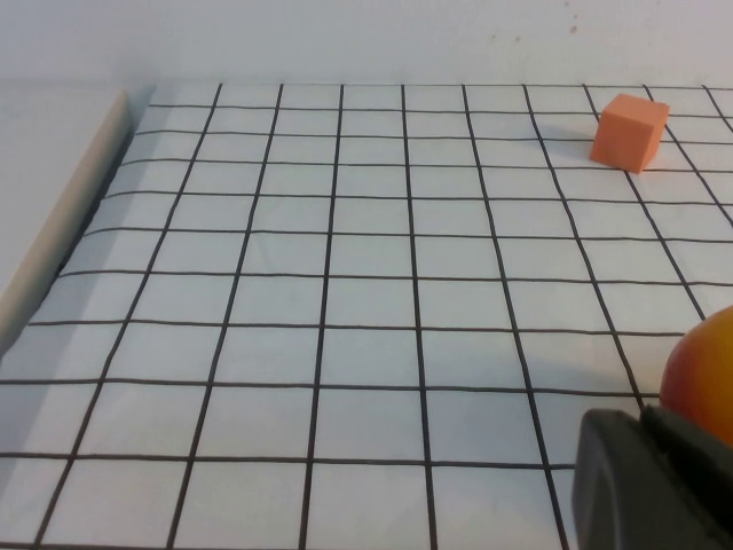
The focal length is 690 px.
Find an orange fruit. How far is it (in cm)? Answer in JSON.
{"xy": [704, 367], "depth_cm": 25.4}
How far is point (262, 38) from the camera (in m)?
0.571
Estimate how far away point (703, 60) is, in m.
0.582
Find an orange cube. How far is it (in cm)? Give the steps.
Location: (629, 131)
Opposite edges: (620, 168), (639, 98)
Size in pixels = √((639 - 620)² + (168 - 98)²) = 73 px
Physical size ≈ 5.2 cm
Depth = focal length · physical size / size in pixels = 690 · 5.2 / 73 = 49.2 cm
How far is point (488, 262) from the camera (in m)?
0.408
